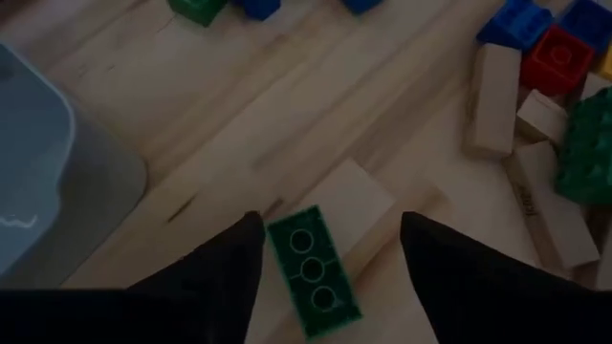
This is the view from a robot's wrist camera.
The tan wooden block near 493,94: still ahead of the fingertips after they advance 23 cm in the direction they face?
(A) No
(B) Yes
(A)
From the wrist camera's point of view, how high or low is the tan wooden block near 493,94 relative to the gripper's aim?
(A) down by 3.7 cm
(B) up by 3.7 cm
(B)
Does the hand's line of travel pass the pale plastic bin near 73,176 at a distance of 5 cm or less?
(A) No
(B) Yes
(A)
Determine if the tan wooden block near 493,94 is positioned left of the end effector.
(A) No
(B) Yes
(A)
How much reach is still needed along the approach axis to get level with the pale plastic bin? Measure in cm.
1.8 cm.
